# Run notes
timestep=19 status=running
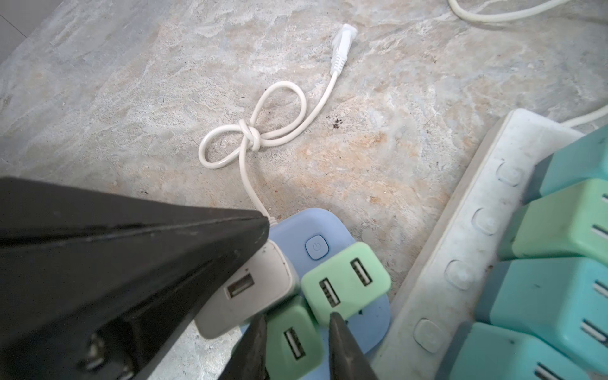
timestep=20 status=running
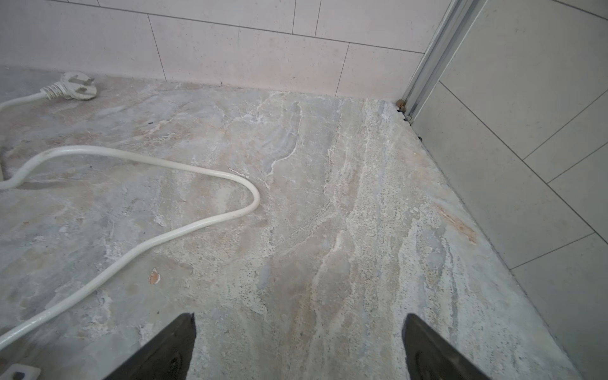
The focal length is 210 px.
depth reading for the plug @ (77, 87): 29.9 cm.
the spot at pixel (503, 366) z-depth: 17.1 cm.
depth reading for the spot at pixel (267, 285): 18.2 cm.
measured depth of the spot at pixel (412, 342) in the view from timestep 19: 12.8 cm.
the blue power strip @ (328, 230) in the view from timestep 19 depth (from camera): 13.4 cm.
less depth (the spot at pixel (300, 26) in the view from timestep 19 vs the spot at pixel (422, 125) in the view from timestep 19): The spot at pixel (422, 125) in the view from timestep 19.
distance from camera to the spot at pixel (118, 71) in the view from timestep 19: 30.0 cm.
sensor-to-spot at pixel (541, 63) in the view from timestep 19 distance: 21.9 cm.
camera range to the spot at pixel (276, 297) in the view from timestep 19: 9.5 cm.
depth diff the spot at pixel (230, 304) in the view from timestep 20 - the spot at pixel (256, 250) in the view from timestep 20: -3.0 cm.
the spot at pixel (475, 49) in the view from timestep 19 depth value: 23.5 cm.
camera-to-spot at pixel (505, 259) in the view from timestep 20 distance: 27.2 cm.
